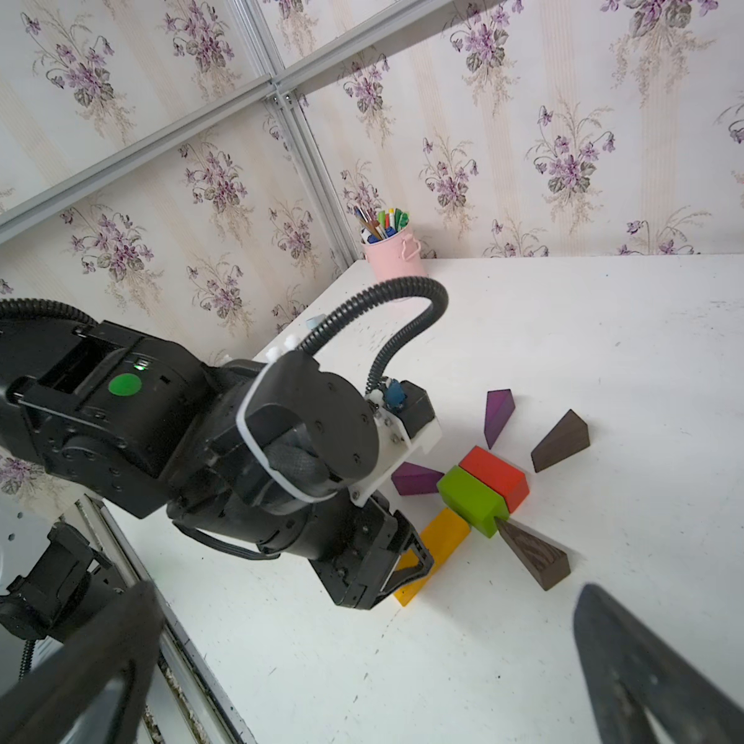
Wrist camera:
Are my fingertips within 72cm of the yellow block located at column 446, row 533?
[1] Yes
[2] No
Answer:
1
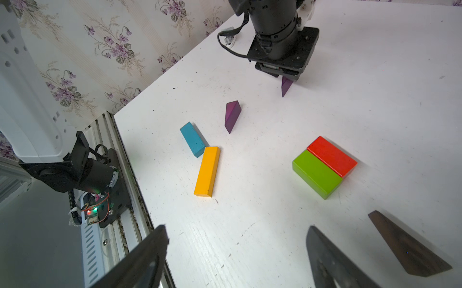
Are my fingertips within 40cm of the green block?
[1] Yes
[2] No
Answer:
1
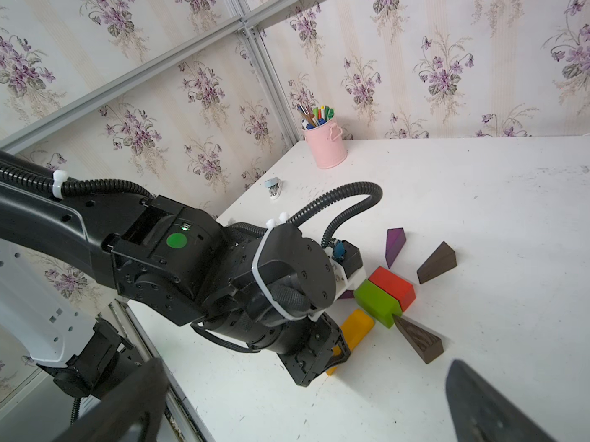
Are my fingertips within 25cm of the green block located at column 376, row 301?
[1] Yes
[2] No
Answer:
2
